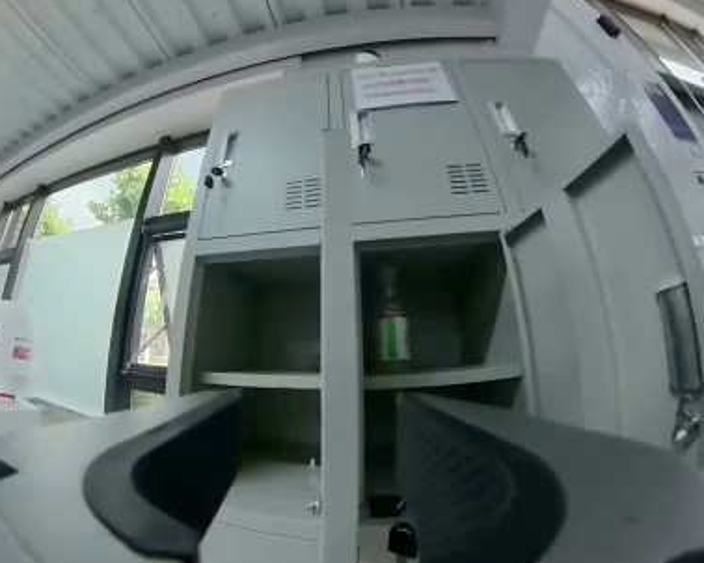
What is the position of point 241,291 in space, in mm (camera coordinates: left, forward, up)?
(262, 634, -27)

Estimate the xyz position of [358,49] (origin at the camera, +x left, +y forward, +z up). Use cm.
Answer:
(-6.5, 120.9, 121.8)

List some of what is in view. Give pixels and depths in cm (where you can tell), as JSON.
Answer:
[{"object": "open door", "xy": [632, 329]}, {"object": "green bottle", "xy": [390, 329], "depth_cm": 50.4}]

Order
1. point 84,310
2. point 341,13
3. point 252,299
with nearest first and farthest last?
1. point 252,299
2. point 341,13
3. point 84,310

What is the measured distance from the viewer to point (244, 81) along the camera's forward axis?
4.076ft

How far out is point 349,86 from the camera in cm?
54.6

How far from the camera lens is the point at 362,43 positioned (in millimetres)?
1189

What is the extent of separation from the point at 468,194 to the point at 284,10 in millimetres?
1567

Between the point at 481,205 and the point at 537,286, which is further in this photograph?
the point at 481,205

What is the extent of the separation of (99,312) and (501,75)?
2.148 metres

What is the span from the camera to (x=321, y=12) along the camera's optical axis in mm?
1132

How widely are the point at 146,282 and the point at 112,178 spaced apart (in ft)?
3.560

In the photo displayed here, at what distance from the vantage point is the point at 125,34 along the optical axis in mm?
968

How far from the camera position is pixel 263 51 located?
116.8 cm

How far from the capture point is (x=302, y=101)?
1.798 ft

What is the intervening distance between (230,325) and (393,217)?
413 millimetres

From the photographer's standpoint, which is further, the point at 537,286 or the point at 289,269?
the point at 289,269

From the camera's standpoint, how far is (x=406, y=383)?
433mm
